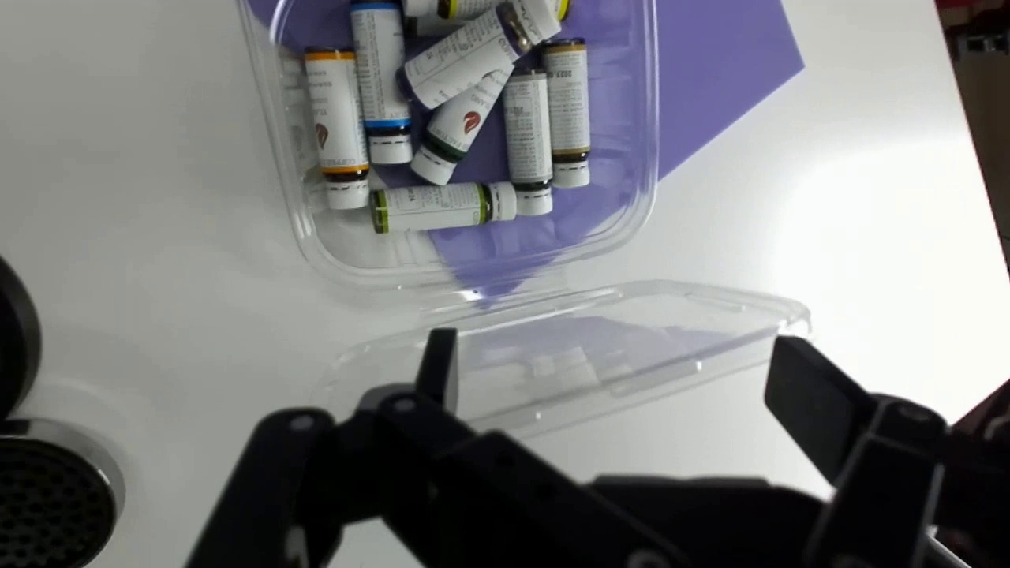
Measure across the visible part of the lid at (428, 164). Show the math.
Physical size: about 2.2 cm
Opposite edges: (414, 156), (450, 178)
Size in the image = sqrt((450 - 414)^2 + (178 - 156)^2) = 42 px
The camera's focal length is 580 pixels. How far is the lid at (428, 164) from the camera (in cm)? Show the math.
Distance from the camera = focal length * physical size / size in the image = 580 * 2.2 / 42 = 30.4 cm
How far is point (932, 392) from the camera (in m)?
0.512
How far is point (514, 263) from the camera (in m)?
0.358
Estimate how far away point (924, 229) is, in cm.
44.8
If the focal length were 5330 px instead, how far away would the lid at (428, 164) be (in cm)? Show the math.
Distance from the camera = focal length * physical size / size in the image = 5330 * 2.2 / 42 = 279.2 cm
